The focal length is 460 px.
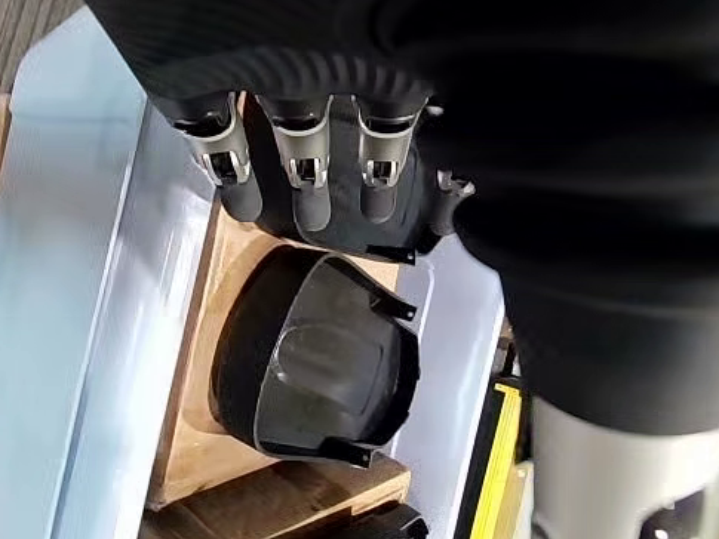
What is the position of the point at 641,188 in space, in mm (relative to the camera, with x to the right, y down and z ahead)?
(28, -8, 48)

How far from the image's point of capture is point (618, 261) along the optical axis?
0.051m

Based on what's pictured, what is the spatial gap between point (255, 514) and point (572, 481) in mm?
229

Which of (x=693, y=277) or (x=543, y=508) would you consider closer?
(x=693, y=277)

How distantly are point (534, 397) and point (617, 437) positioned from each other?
1.1cm

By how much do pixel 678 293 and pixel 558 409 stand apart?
2.3cm

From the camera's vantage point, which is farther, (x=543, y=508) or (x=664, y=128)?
(x=543, y=508)

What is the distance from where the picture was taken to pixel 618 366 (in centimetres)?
5.6

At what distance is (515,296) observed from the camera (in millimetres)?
62

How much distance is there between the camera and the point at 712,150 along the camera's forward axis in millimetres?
45

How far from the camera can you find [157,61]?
2.89 inches

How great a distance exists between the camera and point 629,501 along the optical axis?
0.210 ft

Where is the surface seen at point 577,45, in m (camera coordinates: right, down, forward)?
(0.020, -0.020, 0.046)

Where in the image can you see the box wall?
(74, 308)

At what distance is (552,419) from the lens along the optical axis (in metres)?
0.066

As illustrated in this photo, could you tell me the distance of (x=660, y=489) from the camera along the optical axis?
6.2 cm
